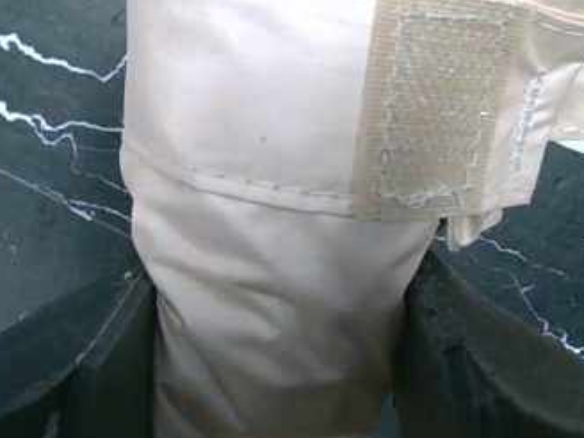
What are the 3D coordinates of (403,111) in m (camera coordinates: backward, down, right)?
(-0.095, -0.014, 0.014)

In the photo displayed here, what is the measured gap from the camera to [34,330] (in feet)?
0.31

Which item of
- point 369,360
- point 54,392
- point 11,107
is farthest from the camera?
point 11,107

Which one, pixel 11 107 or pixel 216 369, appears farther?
pixel 11 107

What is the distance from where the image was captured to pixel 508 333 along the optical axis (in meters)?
0.09

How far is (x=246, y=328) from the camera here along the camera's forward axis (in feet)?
0.36

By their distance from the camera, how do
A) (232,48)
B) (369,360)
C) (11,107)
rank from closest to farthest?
(232,48)
(369,360)
(11,107)

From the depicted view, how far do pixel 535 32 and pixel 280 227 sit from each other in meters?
0.04

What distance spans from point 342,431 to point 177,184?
0.05 meters

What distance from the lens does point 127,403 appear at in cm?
10.4

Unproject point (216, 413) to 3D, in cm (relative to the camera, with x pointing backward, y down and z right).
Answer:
(-11.9, 2.9, -1.1)

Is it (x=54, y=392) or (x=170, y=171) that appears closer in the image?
(x=54, y=392)

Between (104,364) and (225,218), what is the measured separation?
25mm

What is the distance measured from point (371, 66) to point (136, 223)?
43 mm

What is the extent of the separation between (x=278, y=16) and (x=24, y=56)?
7.1cm

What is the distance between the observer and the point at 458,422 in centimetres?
9.1

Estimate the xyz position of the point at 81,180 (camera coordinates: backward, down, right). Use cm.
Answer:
(-15.1, -0.8, -4.1)

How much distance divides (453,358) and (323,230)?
0.076 feet

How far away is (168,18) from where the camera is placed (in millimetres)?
98

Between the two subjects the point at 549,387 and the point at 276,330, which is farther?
the point at 276,330

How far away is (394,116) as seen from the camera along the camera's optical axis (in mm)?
96

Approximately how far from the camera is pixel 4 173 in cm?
15.0

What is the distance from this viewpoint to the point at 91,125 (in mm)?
148
